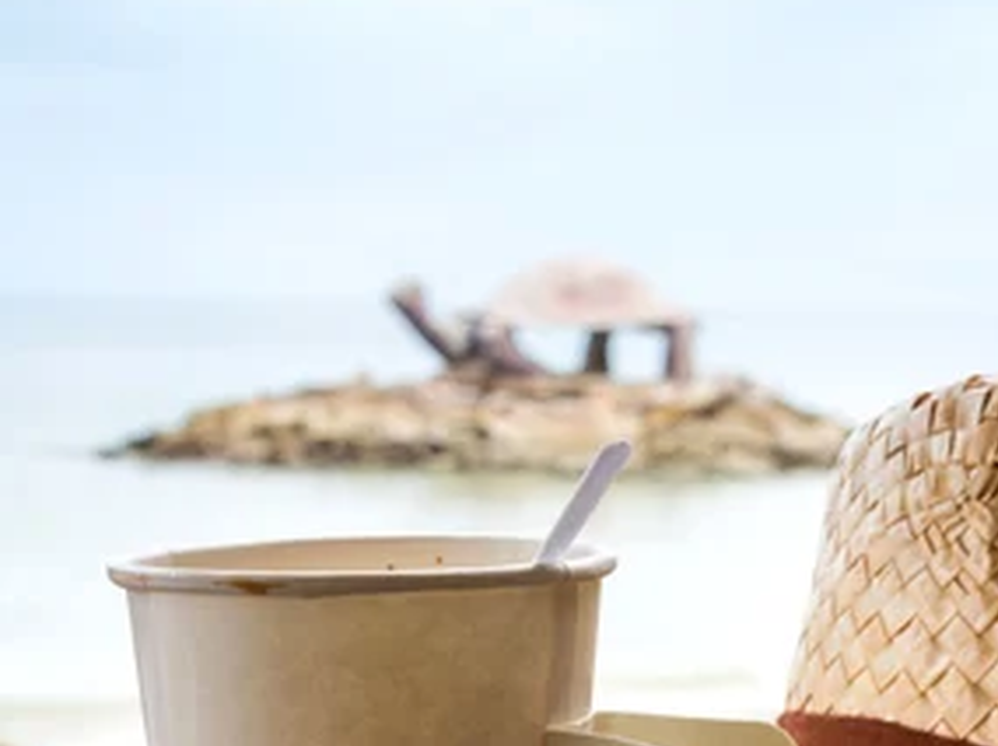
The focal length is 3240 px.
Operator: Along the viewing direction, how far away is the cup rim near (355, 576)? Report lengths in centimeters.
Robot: I'd estimate 44 cm.
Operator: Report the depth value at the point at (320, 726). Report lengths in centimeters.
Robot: 44 cm or so.
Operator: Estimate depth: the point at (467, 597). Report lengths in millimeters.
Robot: It's about 446 mm away.
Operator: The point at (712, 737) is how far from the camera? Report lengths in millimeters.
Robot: 484 mm from the camera.
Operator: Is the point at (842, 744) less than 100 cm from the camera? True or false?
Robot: true
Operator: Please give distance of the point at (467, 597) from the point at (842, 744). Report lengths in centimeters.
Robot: Approximately 15 cm.
